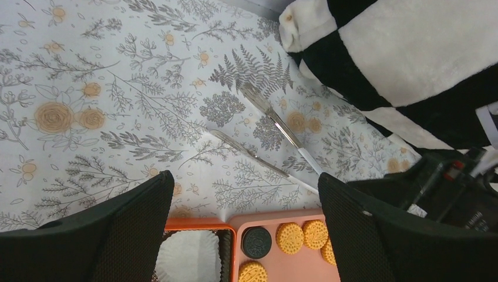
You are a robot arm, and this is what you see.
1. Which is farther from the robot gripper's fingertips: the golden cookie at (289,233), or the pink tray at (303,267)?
The pink tray.
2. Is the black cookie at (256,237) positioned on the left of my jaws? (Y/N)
N.
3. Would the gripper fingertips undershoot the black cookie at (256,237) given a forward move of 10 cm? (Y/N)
N.
